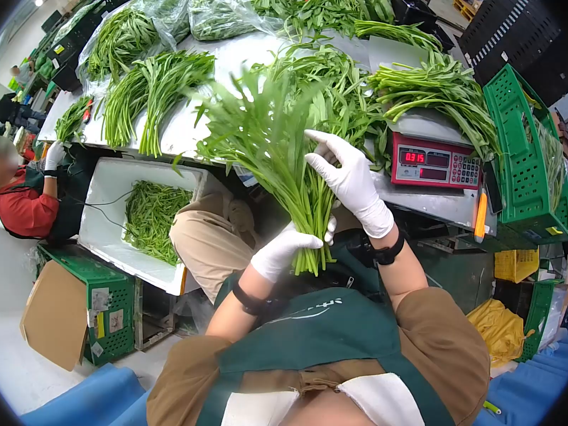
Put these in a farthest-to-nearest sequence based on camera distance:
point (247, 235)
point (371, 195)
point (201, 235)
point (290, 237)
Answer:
point (247, 235), point (201, 235), point (290, 237), point (371, 195)

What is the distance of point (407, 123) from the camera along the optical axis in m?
0.377

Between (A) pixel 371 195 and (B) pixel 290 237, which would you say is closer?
(A) pixel 371 195

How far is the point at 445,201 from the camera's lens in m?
0.457

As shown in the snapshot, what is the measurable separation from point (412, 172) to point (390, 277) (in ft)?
0.782

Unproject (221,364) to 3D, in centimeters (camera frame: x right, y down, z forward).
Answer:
(-8.4, 20.4, 23.3)

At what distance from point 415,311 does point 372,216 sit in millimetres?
173

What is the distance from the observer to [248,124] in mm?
265

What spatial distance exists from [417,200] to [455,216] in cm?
13.7

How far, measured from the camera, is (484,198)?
17.00 inches

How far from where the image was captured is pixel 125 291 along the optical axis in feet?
2.366

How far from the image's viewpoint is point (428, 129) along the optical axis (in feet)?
1.218

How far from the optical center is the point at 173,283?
2.059 feet

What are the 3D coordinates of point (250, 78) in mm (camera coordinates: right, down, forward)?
(-47, -191, 264)

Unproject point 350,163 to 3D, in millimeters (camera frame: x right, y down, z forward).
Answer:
(92, -69, 289)

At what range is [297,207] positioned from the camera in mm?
348

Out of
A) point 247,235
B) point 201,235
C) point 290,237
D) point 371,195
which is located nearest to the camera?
point 371,195

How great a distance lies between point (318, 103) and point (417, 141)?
231mm

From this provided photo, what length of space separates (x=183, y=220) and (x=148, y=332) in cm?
89.0

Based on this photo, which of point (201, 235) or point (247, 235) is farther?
point (247, 235)

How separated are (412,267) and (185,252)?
0.509 metres

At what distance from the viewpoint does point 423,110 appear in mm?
374
